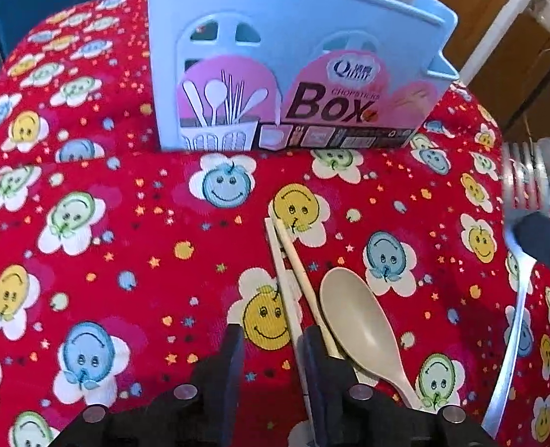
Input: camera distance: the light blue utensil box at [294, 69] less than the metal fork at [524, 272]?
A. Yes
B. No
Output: B. No
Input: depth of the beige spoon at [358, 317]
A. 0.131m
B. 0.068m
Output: A. 0.131m
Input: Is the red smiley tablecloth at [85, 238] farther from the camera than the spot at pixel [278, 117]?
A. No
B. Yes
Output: A. No
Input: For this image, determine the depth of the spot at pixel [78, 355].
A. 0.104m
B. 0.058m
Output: A. 0.104m
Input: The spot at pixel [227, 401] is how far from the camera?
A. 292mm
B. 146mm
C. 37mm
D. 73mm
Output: D. 73mm
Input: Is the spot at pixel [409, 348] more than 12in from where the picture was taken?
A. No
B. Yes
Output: A. No
